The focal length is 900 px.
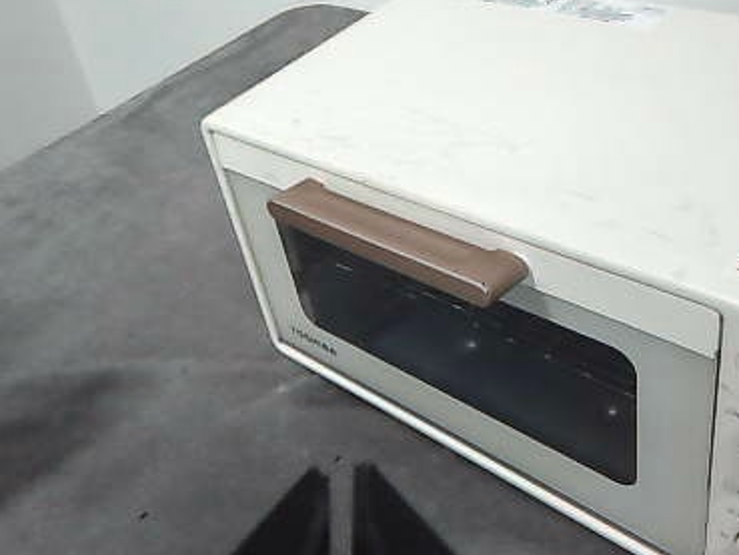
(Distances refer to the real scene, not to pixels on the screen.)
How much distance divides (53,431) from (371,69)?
12.89 inches

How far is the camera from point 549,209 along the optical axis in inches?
14.77

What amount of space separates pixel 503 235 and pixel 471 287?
27mm

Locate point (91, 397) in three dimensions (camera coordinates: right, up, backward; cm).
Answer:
(-19.6, -8.5, -63.0)

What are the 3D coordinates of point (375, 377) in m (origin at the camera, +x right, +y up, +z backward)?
(0.004, -0.060, -0.541)

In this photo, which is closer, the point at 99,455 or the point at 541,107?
the point at 541,107

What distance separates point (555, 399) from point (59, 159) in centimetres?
65.8

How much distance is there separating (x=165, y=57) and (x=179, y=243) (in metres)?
0.76

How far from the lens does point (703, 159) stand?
0.38 meters

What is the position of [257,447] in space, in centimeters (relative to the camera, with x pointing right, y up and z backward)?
(-7.1, -10.8, -56.9)

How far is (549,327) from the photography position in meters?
0.39

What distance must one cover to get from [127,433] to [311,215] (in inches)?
9.98

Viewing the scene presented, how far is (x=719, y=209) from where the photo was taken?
35.5 cm

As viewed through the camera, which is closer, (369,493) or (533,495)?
(369,493)

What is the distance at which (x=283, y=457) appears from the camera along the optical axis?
55.9 cm

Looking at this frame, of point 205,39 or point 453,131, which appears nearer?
point 453,131

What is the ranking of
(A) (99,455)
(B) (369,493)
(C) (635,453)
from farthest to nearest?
(A) (99,455), (C) (635,453), (B) (369,493)

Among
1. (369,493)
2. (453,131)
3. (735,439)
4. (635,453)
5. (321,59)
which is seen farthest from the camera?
(321,59)

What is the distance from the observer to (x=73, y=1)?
152.7 centimetres

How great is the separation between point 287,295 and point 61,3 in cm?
121.0

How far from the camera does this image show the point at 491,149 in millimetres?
417

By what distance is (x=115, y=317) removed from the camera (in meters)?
0.70

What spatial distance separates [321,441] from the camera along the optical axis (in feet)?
1.85
